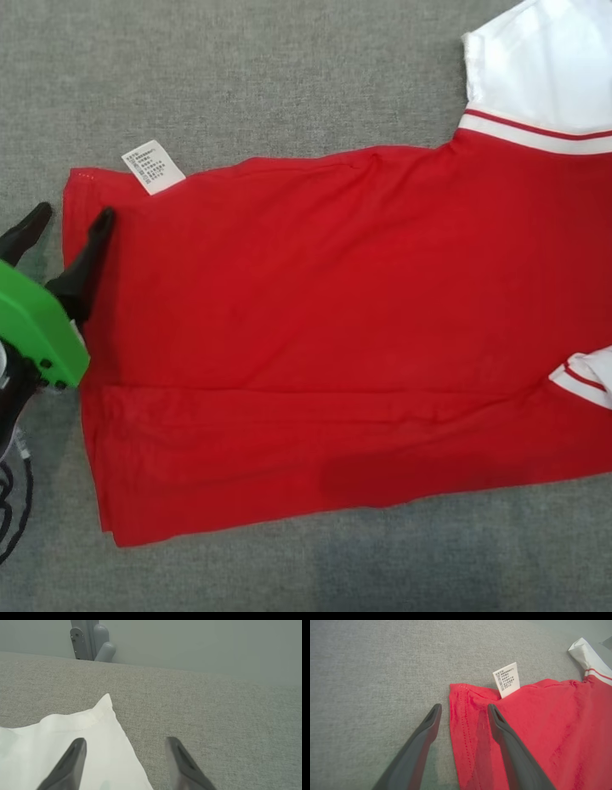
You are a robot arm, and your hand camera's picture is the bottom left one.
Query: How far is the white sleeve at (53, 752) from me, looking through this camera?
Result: Around 15.9cm.
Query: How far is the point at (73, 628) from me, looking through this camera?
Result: Around 46.8cm.
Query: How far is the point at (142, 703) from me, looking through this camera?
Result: Around 21.3cm.
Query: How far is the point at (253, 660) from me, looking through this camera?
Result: Around 52.9cm.
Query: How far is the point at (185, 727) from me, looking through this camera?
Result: Around 20.0cm.
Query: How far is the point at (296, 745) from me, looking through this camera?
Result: Around 20.9cm.
